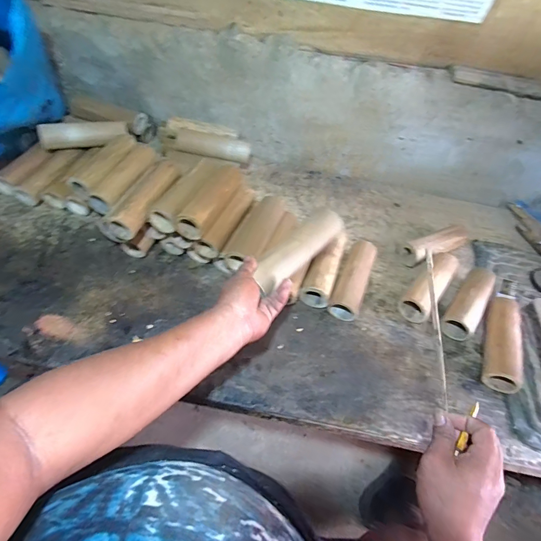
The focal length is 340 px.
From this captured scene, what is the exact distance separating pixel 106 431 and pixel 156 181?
0.443 meters

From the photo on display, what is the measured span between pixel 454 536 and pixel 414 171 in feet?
2.741

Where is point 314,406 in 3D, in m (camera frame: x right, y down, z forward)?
(0.069, 0.216, 0.561)

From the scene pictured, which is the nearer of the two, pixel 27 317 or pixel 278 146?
pixel 27 317

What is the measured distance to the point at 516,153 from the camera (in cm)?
87.1

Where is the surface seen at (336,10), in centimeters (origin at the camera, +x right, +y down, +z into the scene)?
(14.3, -57.0, 73.1)

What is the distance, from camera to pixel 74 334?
58.8cm

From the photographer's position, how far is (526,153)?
869mm

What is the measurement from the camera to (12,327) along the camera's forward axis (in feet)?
1.931

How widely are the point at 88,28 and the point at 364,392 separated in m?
1.038

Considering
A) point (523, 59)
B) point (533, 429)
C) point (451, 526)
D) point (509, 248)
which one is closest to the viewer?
point (451, 526)

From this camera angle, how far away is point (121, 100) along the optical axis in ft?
3.083

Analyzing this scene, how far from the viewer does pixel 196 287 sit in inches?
26.55

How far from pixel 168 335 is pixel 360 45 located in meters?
0.804

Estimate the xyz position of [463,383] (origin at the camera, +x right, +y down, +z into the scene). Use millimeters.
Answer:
(333, 193, 610)

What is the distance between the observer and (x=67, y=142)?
2.564 ft

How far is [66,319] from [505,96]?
1.018 meters

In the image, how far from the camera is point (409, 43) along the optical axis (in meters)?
0.767

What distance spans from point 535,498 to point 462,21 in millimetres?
1093

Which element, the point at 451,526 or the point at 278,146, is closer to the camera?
the point at 451,526

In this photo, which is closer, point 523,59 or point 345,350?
point 345,350

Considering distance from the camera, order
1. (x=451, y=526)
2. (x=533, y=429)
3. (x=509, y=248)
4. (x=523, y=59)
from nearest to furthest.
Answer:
(x=451, y=526), (x=533, y=429), (x=523, y=59), (x=509, y=248)

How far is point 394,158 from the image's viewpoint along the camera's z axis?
0.927 metres
